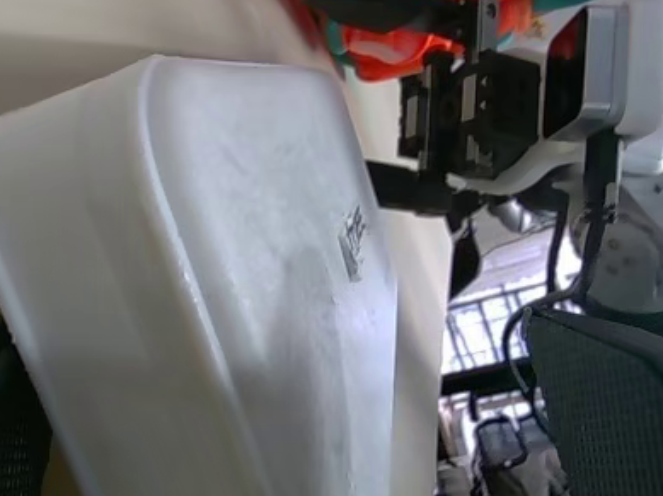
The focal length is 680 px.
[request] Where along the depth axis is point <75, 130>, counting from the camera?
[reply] About 6.8 cm
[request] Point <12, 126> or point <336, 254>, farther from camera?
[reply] Point <336, 254>
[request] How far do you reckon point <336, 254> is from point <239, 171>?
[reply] About 4.1 cm
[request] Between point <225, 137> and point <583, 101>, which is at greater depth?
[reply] Point <583, 101>
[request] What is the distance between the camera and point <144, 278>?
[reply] About 6.6 cm
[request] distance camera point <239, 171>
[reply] About 8.5 cm
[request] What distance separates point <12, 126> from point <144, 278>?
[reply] About 2.3 cm
